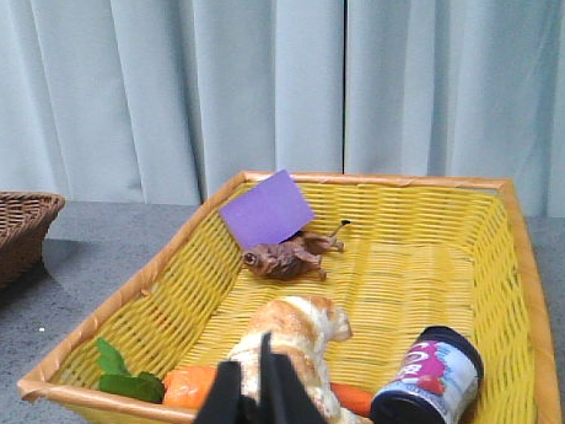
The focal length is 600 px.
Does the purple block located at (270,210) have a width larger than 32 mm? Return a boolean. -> true
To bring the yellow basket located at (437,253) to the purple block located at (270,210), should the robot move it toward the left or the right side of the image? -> left
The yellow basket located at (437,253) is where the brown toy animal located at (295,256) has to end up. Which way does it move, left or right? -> right
